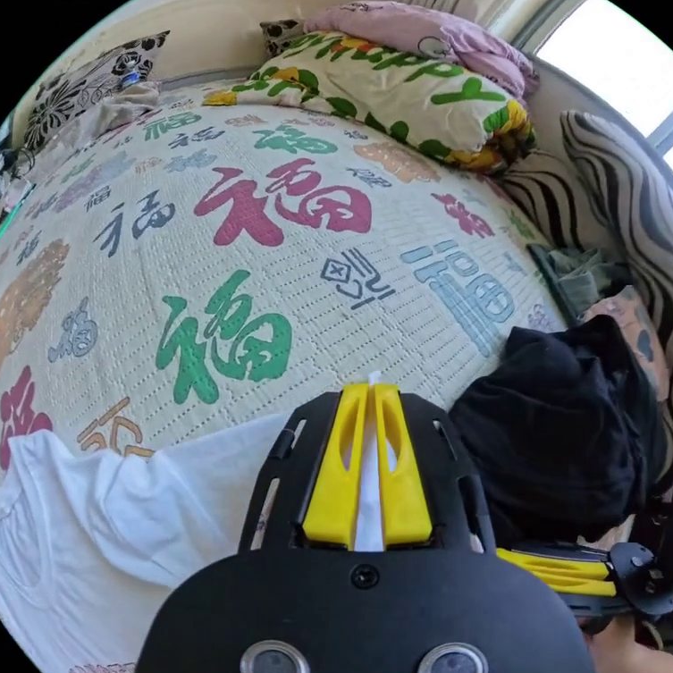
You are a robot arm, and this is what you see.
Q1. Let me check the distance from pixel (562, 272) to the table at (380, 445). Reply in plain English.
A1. I don't see the table anywhere in the frame.

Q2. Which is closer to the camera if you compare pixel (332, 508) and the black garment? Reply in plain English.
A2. Going with pixel (332, 508).

